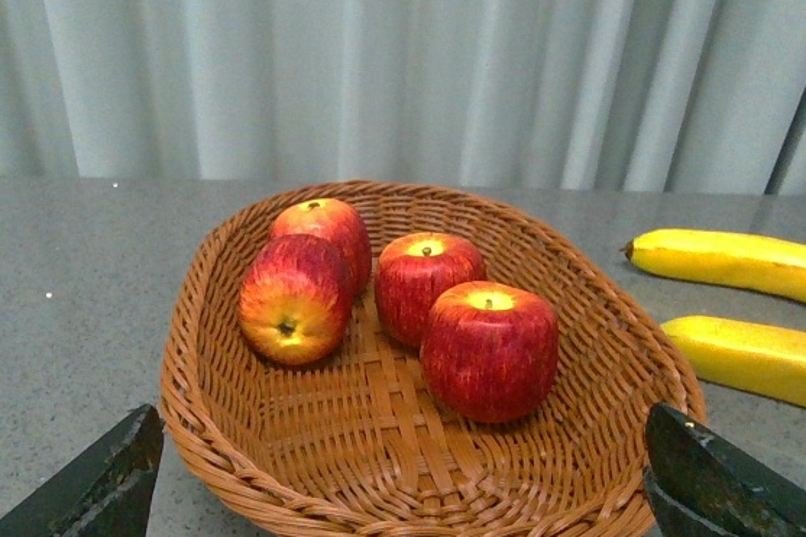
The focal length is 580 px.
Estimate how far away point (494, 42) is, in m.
0.597
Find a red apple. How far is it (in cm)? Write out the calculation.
Position in the image: (295, 290)
Edges: (283, 362), (309, 234)
Apparent size = sqrt((309 - 283)^2 + (362 - 234)^2) = 131 px
Actual size ≈ 7.5 cm
Distance = focal length * actual size / apparent size = 580 * 7.5 / 131 = 33.2 cm
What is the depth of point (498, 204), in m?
0.430
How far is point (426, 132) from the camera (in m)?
0.680
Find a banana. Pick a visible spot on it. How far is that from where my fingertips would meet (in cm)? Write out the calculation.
Where the fingertips would meet: at (393, 414), depth ≈ 10.2 cm
Banana: at (740, 261), depth ≈ 45.1 cm
Forward = object depth - fingertip depth = 45.1 - 10.2 = 34.9 cm
Right of the fingertips ≈ 30.5 cm
Down from the fingertips ≈ -4.6 cm
Total distance = sqrt(forward^2 + right^2 + down^2) = sqrt(34.9^2 + 30.5^2 + (-4.6)^2) = 46.6 cm
